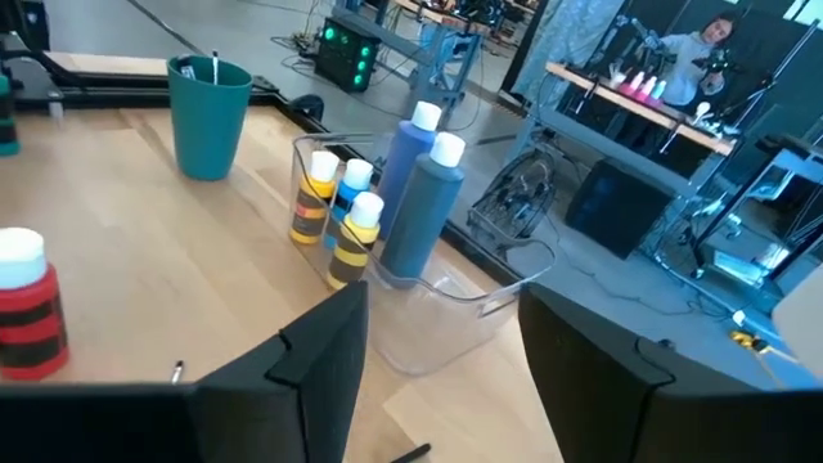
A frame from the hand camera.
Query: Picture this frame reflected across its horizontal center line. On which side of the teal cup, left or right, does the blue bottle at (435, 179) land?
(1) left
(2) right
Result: (2)
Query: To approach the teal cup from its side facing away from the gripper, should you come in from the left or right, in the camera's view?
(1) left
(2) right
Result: (1)
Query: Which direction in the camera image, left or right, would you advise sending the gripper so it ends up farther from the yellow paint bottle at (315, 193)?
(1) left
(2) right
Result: (2)
